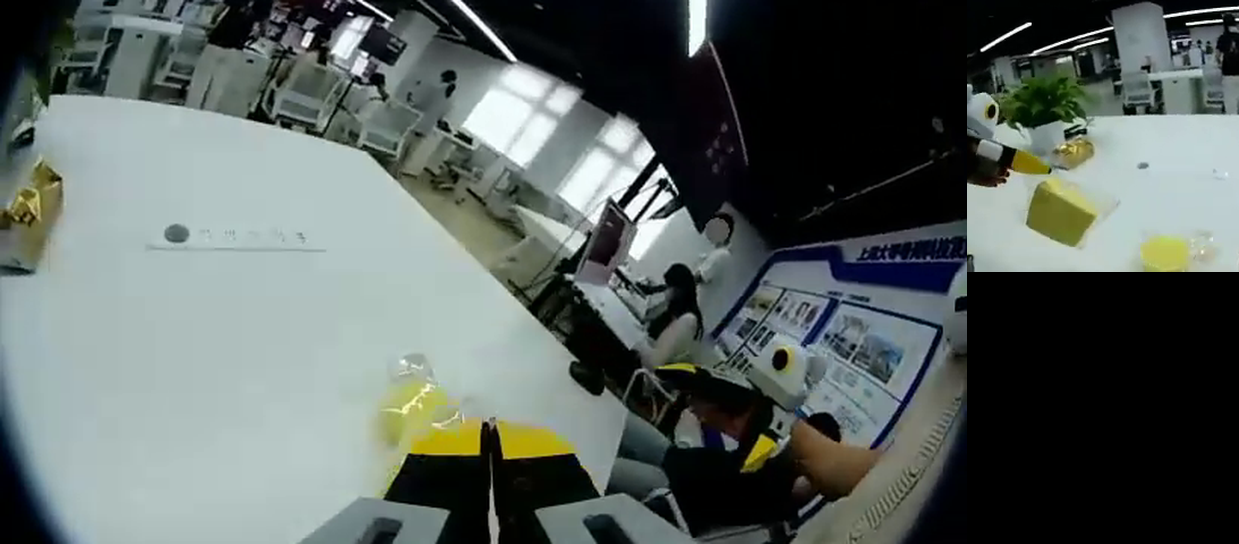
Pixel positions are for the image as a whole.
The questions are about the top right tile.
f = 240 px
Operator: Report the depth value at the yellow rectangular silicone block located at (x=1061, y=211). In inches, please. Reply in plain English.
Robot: Roughly 11.4 in.
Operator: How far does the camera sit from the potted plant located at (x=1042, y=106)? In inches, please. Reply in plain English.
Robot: Roughly 34.8 in from the viewpoint.
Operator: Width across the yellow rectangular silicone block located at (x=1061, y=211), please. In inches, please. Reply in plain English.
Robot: I'd put it at 3.2 in.
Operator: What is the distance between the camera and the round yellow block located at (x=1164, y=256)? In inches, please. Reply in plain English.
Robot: 12.8 in or so.
